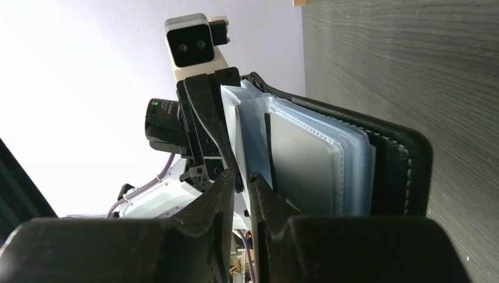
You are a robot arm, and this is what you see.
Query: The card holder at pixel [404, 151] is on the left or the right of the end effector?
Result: right
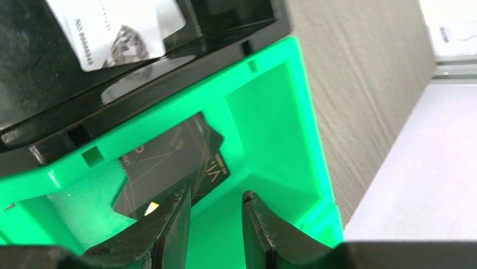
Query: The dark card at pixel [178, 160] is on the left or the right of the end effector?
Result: left
